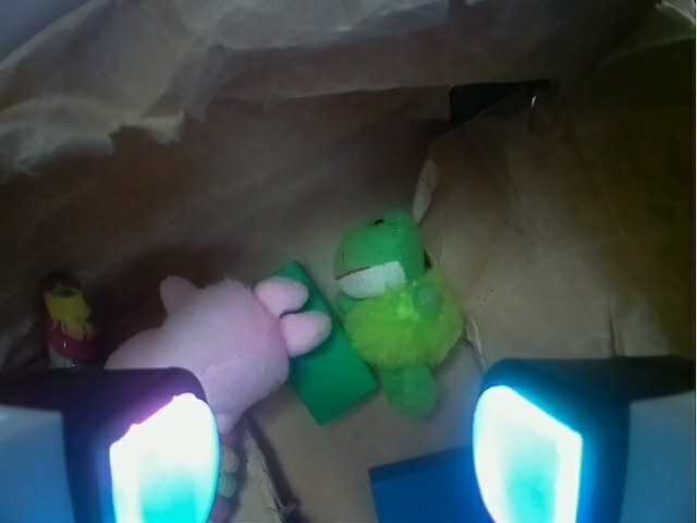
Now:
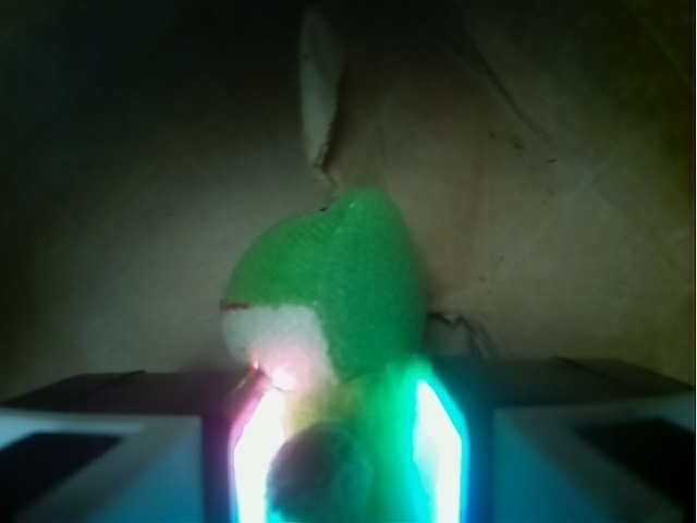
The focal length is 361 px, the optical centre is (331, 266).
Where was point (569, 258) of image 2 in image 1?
[529, 299]
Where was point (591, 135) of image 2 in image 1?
[561, 236]
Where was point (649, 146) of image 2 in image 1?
[592, 250]
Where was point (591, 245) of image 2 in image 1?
[544, 295]
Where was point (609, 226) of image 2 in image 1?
[557, 287]
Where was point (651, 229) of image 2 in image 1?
[582, 295]
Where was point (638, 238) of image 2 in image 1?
[573, 298]
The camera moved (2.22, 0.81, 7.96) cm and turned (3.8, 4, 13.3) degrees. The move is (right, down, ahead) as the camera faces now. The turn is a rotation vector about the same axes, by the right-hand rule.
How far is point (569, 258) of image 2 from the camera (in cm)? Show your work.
Match in image 1: (529, 299)
Lens distortion: too large to triangulate
Depth by eye ≈ 8.9 cm
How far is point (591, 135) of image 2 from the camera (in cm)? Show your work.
Match in image 1: (561, 236)
Lens distortion: too large to triangulate
Depth by eye ≈ 8.5 cm
